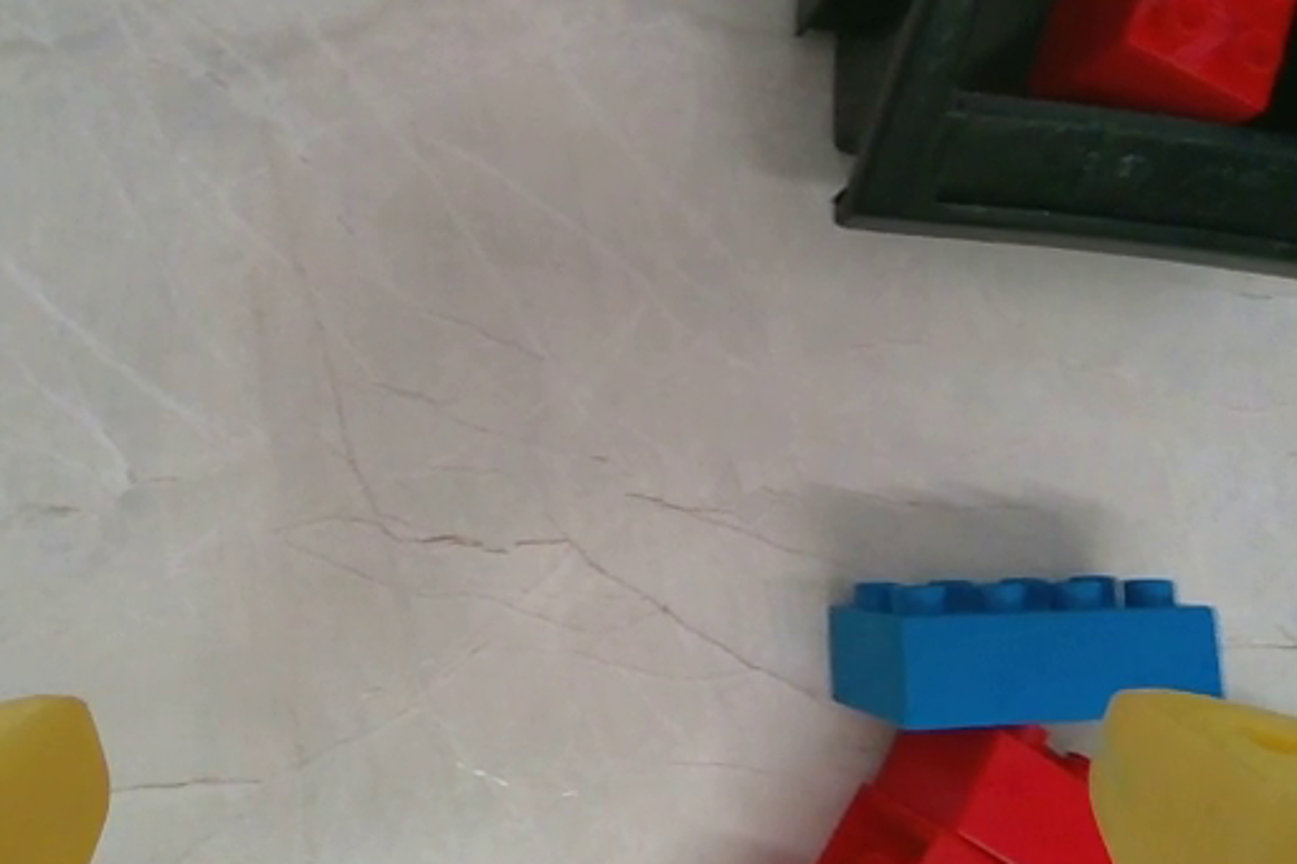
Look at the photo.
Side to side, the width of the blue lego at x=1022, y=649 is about 1 in.
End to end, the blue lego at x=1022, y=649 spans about 3 in.
